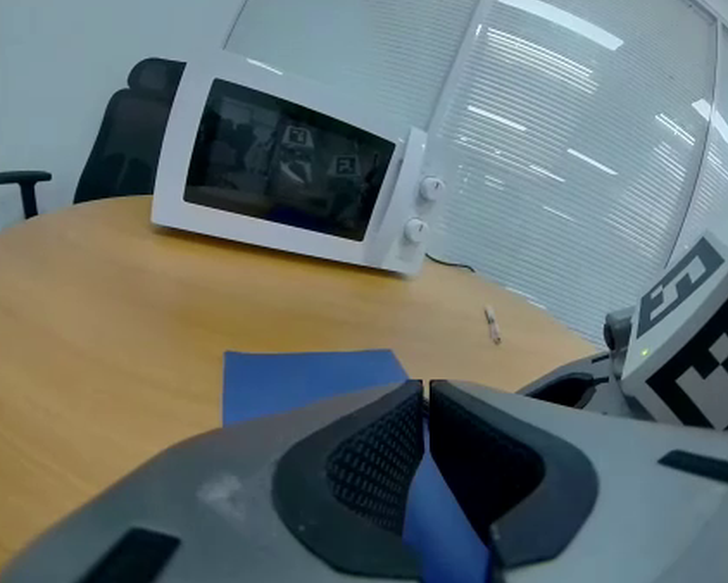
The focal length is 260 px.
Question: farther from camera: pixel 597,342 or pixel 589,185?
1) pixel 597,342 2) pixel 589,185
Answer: 1

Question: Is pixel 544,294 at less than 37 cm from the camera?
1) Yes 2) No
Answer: 2

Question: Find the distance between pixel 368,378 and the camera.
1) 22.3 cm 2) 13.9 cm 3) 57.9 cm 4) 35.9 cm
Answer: 1

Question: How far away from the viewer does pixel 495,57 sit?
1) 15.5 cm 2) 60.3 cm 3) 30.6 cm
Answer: 2

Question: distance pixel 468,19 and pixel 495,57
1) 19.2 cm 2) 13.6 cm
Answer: 1

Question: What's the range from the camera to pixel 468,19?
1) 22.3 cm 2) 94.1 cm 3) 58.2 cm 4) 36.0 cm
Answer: 3

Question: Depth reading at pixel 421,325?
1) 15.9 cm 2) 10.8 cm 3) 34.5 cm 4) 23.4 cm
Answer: 3

